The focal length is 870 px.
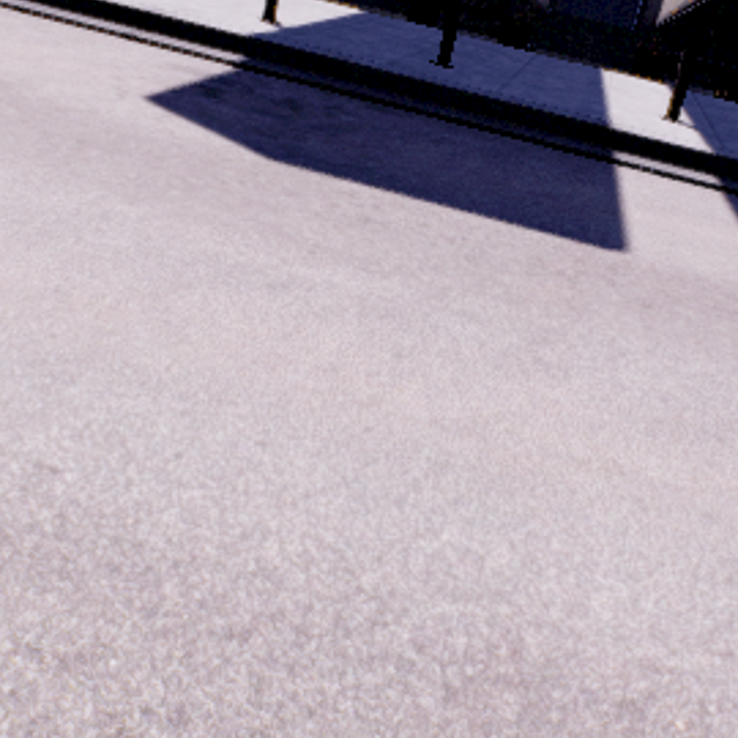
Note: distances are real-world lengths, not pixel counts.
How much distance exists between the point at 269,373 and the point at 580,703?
1.74m

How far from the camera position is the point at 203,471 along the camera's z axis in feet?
9.66

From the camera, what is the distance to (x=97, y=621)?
7.75 ft

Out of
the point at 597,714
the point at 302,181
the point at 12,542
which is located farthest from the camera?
the point at 302,181

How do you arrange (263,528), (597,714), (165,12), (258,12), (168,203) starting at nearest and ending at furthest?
(597,714) < (263,528) < (168,203) < (165,12) < (258,12)

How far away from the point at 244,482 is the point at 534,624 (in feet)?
3.28

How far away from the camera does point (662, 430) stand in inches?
145

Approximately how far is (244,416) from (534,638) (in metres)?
1.29

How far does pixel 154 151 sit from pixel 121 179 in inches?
26.1

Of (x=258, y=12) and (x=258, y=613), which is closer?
(x=258, y=613)

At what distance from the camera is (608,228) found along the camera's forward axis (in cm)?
620

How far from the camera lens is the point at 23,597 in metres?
2.40

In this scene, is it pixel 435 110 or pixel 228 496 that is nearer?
pixel 228 496

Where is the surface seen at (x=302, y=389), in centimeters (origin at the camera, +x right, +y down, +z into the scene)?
(-24, 5, 349)

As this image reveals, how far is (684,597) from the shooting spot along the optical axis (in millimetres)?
2780

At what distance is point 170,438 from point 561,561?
1341 millimetres

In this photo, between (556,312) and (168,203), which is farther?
(168,203)

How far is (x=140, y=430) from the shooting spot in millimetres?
3083

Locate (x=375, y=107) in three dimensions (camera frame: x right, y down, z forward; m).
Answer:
(0.09, -2.60, 8.38)

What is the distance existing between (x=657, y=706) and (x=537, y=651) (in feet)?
1.10

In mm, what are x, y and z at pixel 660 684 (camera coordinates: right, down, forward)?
(802, 836, 2454)

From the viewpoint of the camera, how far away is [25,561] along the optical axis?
250 cm

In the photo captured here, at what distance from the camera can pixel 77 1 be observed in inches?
370
